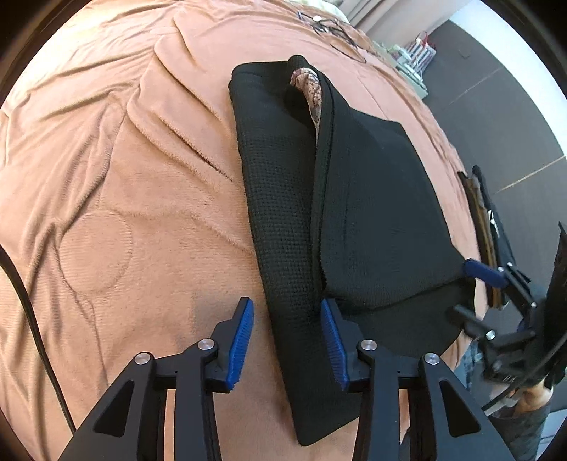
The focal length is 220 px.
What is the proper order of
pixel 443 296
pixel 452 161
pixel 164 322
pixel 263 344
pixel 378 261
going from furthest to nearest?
pixel 452 161
pixel 443 296
pixel 378 261
pixel 263 344
pixel 164 322

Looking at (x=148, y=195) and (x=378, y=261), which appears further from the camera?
(x=378, y=261)

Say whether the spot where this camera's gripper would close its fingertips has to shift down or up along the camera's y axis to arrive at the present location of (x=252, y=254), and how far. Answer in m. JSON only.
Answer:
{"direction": "up", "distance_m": 0.028}

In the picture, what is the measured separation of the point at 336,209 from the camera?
0.445 feet

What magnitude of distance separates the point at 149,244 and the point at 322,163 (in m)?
0.118

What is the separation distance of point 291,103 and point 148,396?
8.82 inches

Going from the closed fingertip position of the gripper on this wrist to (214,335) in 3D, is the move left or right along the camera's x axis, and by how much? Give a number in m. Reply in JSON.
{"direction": "left", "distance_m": 0.029}

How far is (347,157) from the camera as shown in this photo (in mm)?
147

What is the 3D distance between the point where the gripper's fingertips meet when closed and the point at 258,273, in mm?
24

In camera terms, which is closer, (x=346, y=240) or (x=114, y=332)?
(x=114, y=332)

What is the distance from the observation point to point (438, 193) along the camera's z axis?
300 millimetres

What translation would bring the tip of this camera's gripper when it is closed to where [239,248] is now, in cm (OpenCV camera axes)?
(-2.9, -3.2, 0.8)

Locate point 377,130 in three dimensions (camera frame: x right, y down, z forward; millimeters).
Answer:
(126, -153, 245)

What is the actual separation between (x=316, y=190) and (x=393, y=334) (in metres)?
0.134

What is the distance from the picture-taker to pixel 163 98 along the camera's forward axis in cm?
13.4

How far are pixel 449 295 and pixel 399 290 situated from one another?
117 millimetres

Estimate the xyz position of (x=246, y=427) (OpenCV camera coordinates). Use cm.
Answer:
(-2.5, 11.9, 10.2)

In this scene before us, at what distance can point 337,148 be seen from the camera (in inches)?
5.35

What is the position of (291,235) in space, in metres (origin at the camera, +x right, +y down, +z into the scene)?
(0.004, -0.005, 0.130)

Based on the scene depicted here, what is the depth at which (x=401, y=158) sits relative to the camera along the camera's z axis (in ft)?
0.788

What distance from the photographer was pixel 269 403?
0.115 m

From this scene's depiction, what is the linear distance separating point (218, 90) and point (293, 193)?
0.436ft

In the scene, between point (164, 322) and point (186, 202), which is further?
point (186, 202)

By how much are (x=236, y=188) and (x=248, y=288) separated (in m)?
0.070

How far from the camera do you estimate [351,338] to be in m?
0.081

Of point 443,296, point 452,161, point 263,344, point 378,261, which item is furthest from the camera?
point 452,161

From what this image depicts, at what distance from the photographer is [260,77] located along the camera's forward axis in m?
0.174
